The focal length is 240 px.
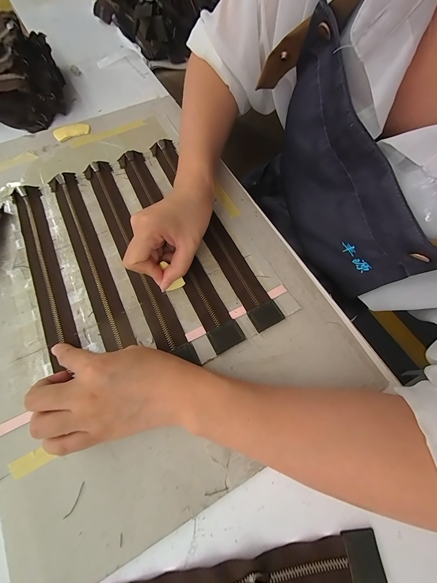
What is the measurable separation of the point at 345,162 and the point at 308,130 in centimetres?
5.8

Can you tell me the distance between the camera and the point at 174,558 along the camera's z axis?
0.191 metres

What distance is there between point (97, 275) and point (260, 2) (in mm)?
328

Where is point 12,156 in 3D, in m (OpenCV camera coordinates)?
(-0.307, -0.200, 0.350)

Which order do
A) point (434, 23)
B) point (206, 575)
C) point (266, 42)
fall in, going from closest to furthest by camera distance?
point (434, 23)
point (206, 575)
point (266, 42)

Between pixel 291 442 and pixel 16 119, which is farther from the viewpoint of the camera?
pixel 16 119

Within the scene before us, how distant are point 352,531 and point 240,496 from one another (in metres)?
0.094

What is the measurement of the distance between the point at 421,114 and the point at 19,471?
17.49 inches

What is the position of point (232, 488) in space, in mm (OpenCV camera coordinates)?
(13, 173, 207)

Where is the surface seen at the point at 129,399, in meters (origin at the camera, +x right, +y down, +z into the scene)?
(-0.073, 0.088, 0.193)

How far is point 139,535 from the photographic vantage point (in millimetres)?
193

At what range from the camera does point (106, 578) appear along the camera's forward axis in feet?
0.606

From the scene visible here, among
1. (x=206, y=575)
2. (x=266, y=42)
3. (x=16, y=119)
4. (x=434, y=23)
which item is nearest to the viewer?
(x=434, y=23)

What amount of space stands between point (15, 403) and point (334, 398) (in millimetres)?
298

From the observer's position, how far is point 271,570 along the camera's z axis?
0.608 ft

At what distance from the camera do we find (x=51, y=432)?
0.606 feet

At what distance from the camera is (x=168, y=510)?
200 mm

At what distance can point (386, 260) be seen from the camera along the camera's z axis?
0.220 m

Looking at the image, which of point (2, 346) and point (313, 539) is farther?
point (2, 346)

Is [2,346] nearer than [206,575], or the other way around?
[206,575]

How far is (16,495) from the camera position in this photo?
20.3 cm

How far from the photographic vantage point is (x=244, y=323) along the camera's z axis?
266 mm

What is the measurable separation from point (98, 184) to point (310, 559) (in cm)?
46.8
